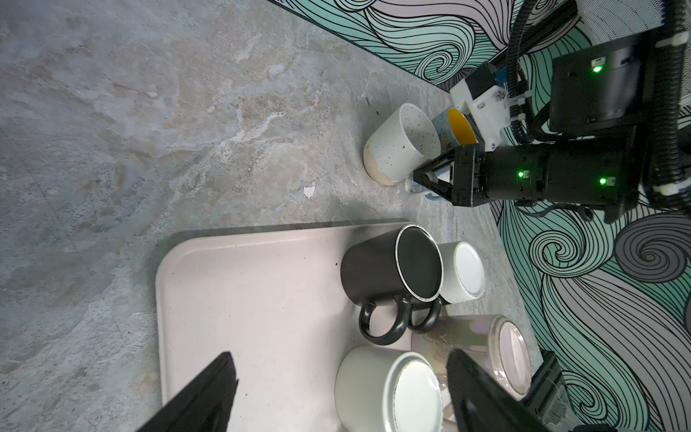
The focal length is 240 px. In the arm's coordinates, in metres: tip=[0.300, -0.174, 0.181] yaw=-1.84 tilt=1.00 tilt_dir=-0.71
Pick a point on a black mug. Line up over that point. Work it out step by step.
Black mug: at (392, 266)
Where the gripper would land: (237, 347)
Error right in the image ≈ 0.120 m
Error up in the image ≈ 0.067 m
Image right, in the arm's axes = (cos(yaw), sin(yaw)) = (cos(-1.84), sin(-1.84)) = (-0.266, -0.964)
Image up, in the arm's axes = (-sin(yaw), cos(yaw)) = (0.964, -0.266)
Move = error right * image right + error up * image up = 0.120 * (-0.266, -0.964) + 0.067 * (0.964, -0.266) = (0.033, -0.134) m
Goal = tip + move = (0.300, -0.174) + (0.033, -0.134) = (0.333, -0.308) m
Distance to move = sqrt(0.033^2 + (-0.134)^2) = 0.138 m
Lined up already (within 0.02 m)? 0.138 >= 0.02, so no
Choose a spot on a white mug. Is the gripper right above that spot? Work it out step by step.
White mug: at (404, 144)
Where the gripper would land: (237, 347)
Error right in the image ≈ 0.166 m
Error up in the image ≈ 0.232 m
Image right, in the arm's axes = (cos(yaw), sin(yaw)) = (cos(-1.84), sin(-1.84)) = (-0.266, -0.964)
Image up, in the arm's axes = (-sin(yaw), cos(yaw)) = (0.964, -0.266)
Move = error right * image right + error up * image up = 0.166 * (-0.266, -0.964) + 0.232 * (0.964, -0.266) = (0.179, -0.222) m
Goal = tip + move = (0.300, -0.174) + (0.179, -0.222) = (0.479, -0.396) m
Distance to move = sqrt(0.179^2 + (-0.222)^2) = 0.285 m
Lined up (within 0.02 m)? 0.285 >= 0.02, so no
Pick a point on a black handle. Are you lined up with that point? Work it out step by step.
Black handle: at (394, 333)
Where the gripper would land: (237, 347)
Error right in the image ≈ 0.134 m
Error up in the image ≈ 0.009 m
Image right, in the arm's axes = (cos(yaw), sin(yaw)) = (cos(-1.84), sin(-1.84)) = (-0.266, -0.964)
Image up, in the arm's axes = (-sin(yaw), cos(yaw)) = (0.964, -0.266)
Move = error right * image right + error up * image up = 0.134 * (-0.266, -0.964) + 0.009 * (0.964, -0.266) = (-0.027, -0.132) m
Goal = tip + move = (0.300, -0.174) + (-0.027, -0.132) = (0.273, -0.306) m
Distance to move = sqrt((-0.027)^2 + (-0.132)^2) = 0.135 m
Lined up (within 0.02 m)? 0.135 >= 0.02, so no
